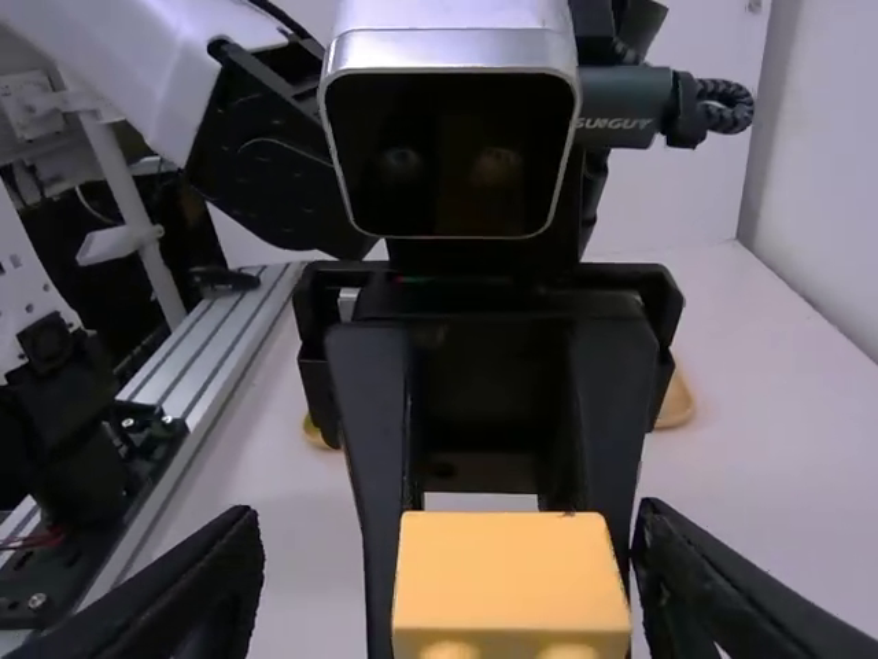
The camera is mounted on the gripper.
Q1. What is the lateral distance, with direction, from the gripper tips to the block @ (511, 584) in centimeters? A rough figure will do. Return JSON. Count right as positive.
A1. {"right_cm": 1}

Q2. How far back from the lens is the block @ (511, 584) in centimeters? A rough figure will do. Return JSON.
A2. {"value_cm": 7}

